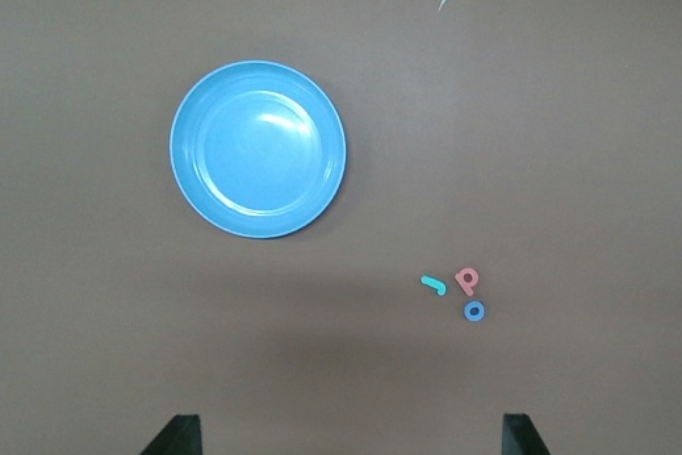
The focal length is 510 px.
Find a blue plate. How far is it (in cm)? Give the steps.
Location: (256, 130)
Edges: (195, 86), (321, 212)
Span in pixels = √((321 - 195)² + (212 - 86)²) = 178 px
True span ≈ 20.0 cm
Depth = focal length × true span / span in pixels = 510 × 20.0 / 178 = 57.3 cm
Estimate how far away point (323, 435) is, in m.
0.645
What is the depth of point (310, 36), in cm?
58.8
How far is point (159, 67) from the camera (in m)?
0.589
